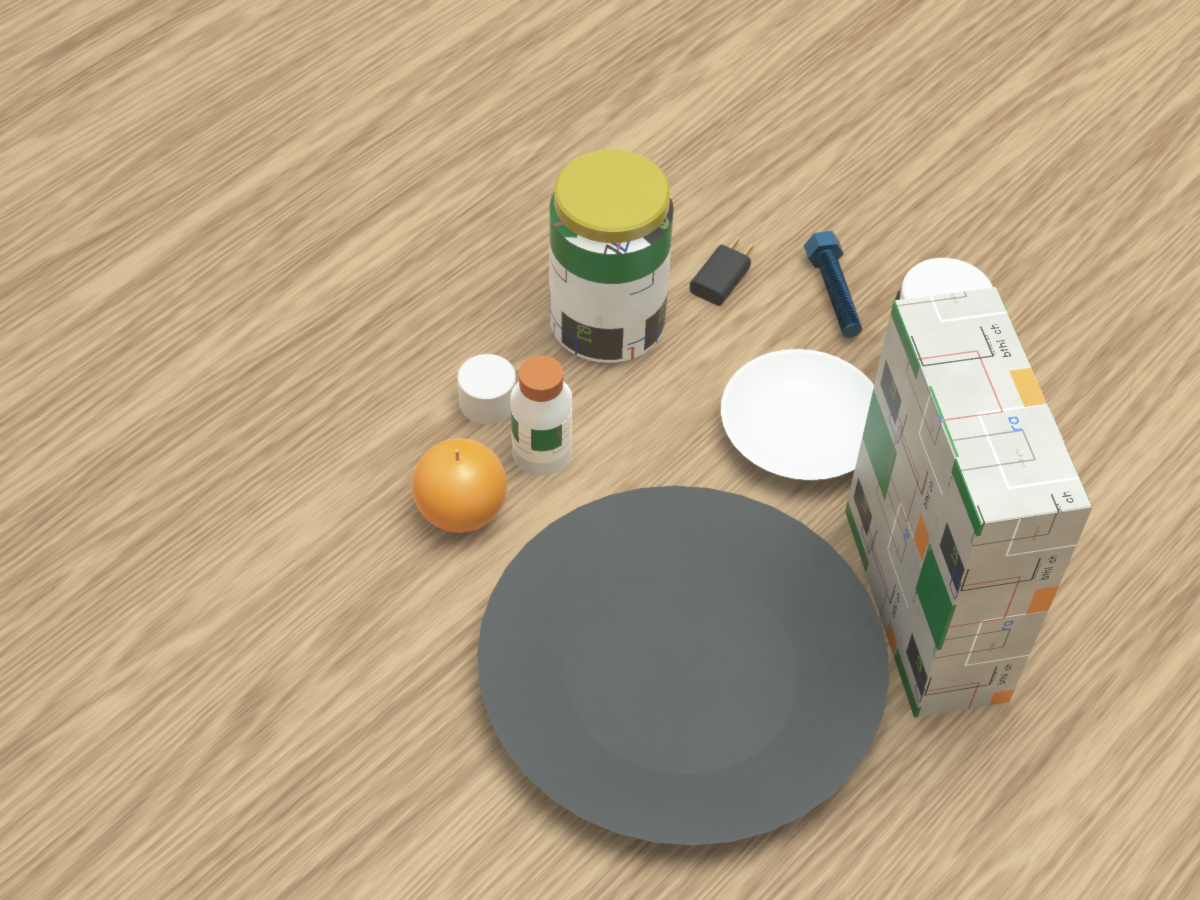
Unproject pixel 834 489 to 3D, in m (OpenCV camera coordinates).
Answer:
(0.165, 0.028, 1.243)

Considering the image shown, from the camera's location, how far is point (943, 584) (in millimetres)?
1036

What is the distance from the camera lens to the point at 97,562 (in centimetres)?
119.4

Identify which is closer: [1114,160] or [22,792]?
[22,792]

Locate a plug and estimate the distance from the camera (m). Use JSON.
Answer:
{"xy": [721, 273], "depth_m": 1.342}

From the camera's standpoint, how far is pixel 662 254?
1235 mm

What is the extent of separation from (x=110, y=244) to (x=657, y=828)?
0.645 meters

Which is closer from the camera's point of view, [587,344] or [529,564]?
[529,564]

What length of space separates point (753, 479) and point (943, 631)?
0.776ft

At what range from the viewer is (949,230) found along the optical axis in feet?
4.581

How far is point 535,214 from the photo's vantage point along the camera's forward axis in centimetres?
139.8

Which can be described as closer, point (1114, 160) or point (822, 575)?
point (822, 575)

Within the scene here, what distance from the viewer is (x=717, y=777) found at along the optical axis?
1101mm

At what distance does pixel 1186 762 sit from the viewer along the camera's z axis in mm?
1121

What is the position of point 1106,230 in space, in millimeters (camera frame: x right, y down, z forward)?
(402, -174, 1400)

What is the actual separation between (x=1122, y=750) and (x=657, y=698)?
0.298m

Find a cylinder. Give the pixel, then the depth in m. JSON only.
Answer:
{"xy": [486, 388], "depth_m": 1.251}

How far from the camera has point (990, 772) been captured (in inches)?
43.84

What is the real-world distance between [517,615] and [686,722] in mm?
131
